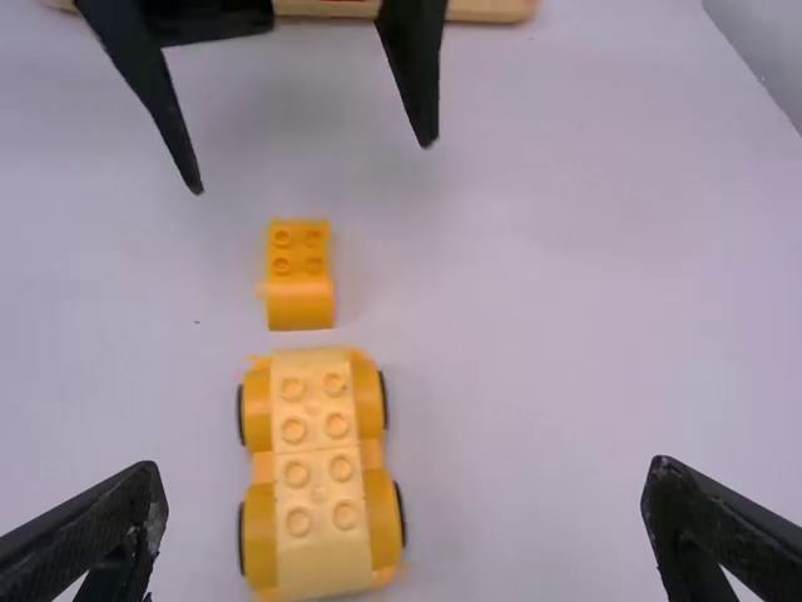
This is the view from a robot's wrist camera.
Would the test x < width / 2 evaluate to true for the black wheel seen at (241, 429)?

yes

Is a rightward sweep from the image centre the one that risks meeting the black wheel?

no

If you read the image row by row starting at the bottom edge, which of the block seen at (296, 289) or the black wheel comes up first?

the black wheel

